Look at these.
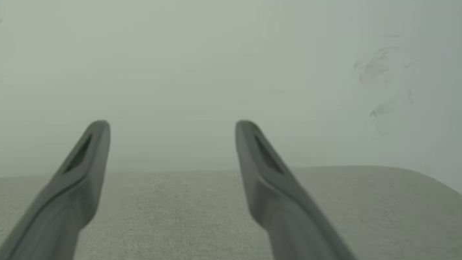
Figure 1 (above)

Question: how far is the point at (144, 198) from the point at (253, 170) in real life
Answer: 35.5 centimetres

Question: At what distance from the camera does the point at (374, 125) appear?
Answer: 69.9 centimetres

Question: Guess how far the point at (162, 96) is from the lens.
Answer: 62.7 centimetres

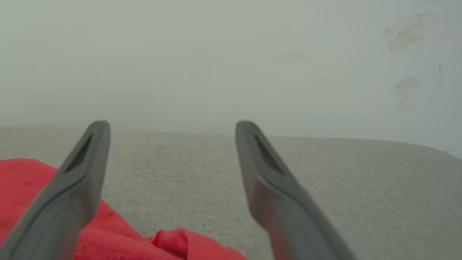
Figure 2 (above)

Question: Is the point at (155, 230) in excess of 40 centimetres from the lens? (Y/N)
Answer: N

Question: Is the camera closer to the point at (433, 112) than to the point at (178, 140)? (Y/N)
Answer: N

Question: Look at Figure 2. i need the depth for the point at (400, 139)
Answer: 68.5 centimetres

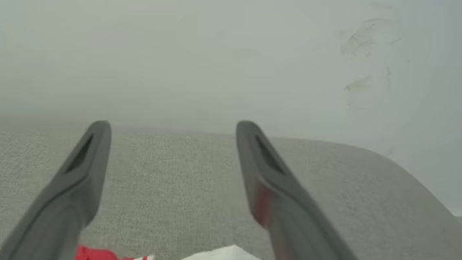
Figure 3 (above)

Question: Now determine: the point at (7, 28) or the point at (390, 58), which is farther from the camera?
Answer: The point at (390, 58)

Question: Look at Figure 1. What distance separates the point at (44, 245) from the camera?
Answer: 6.4 centimetres

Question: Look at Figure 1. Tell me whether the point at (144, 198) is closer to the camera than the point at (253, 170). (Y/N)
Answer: N

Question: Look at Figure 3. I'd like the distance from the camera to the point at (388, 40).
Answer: 60.3 centimetres

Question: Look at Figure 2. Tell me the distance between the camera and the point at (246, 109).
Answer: 63.1 centimetres

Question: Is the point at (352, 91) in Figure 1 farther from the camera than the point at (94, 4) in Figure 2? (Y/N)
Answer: Y

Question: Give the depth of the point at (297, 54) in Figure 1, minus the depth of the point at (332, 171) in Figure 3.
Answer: 20.7 centimetres

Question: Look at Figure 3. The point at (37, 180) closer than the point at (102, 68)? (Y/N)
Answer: Y

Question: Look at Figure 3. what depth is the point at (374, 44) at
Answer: 60.3 centimetres

